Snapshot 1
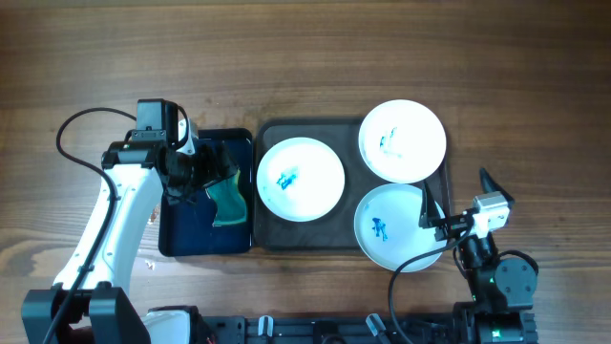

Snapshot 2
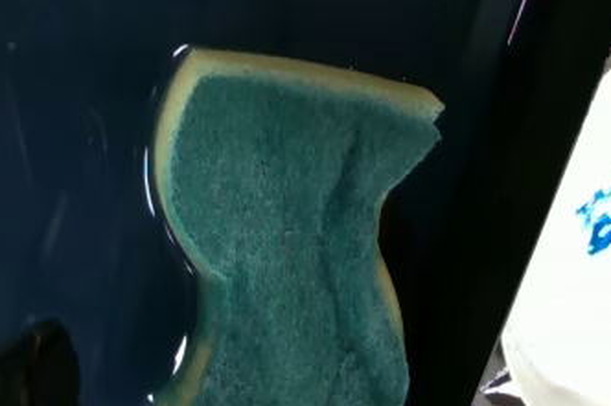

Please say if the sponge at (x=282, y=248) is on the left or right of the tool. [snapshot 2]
left
